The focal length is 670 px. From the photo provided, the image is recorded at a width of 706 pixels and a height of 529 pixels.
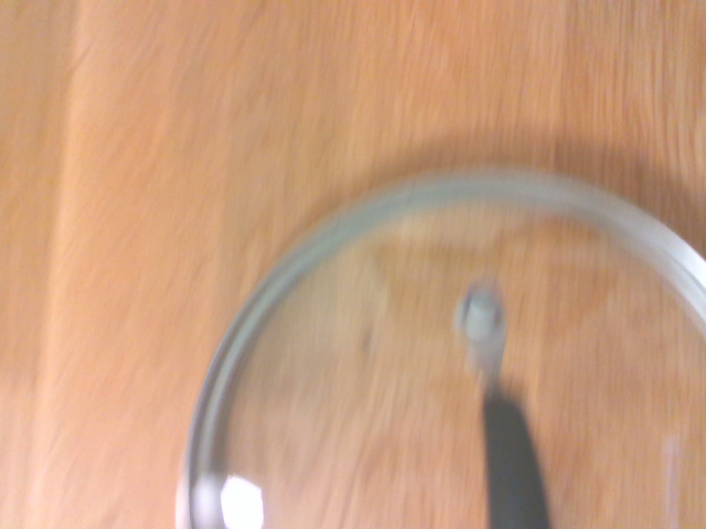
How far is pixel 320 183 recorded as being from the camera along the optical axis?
20.3 cm

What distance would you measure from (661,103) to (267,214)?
121mm

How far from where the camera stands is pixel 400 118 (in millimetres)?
202

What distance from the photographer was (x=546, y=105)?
20.0cm

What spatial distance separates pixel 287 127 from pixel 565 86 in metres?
0.084

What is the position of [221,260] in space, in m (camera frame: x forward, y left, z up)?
(0.205, 0.041, -0.001)

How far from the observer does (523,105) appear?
0.657 ft

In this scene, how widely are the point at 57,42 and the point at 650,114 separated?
0.585ft

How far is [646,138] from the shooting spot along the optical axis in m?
0.197

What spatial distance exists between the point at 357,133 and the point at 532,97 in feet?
0.174

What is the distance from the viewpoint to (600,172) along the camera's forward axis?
198 mm

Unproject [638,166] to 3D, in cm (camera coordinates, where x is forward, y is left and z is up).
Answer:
(19.8, -8.3, 2.7)

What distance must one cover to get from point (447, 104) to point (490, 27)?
1.03 inches

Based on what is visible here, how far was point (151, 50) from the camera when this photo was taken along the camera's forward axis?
20.5cm

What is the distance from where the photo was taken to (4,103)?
0.671 feet

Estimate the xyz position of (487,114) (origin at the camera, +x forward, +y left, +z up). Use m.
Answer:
(0.201, -0.040, 0.043)

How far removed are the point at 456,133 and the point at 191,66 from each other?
0.083 meters

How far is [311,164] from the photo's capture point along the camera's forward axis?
0.666 ft
